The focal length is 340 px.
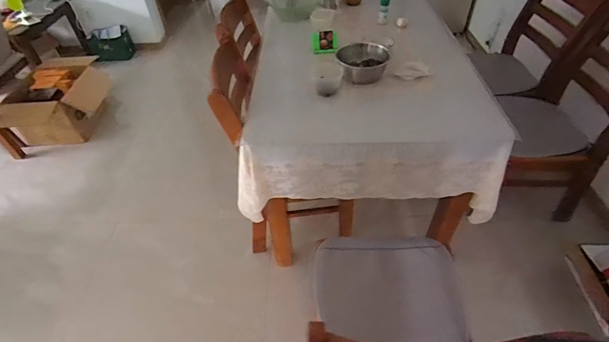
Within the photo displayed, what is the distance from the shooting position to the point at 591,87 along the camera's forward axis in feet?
4.797

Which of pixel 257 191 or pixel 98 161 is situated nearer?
pixel 257 191

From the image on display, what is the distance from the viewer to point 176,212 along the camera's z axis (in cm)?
184.1

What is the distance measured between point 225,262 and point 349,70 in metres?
0.988

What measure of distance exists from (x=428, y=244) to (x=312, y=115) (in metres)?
0.569

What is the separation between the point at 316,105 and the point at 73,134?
1.602 metres

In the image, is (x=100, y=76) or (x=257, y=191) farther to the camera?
(x=100, y=76)

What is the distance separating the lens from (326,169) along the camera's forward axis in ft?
3.491

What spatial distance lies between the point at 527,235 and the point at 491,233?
0.151 metres

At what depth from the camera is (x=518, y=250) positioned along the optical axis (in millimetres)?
1662

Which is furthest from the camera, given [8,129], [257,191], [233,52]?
[8,129]

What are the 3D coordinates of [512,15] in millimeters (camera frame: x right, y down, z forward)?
(1385, -1036, 2271)

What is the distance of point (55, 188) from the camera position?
1.974 meters

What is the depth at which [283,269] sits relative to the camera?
145.4 cm

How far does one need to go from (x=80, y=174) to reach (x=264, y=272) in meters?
1.374

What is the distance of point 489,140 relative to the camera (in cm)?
95.4

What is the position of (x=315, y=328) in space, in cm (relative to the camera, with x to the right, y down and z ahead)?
(1.6, 23.9, 51.6)

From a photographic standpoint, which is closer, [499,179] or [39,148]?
[499,179]

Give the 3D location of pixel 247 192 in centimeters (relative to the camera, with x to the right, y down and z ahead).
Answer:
(-18.4, 7.0, 109.8)

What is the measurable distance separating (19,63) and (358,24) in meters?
2.147

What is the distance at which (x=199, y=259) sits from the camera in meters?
1.551

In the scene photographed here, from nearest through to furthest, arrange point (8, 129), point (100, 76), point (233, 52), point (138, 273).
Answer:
point (233, 52) → point (138, 273) → point (8, 129) → point (100, 76)

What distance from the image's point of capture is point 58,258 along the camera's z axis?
1959 millimetres
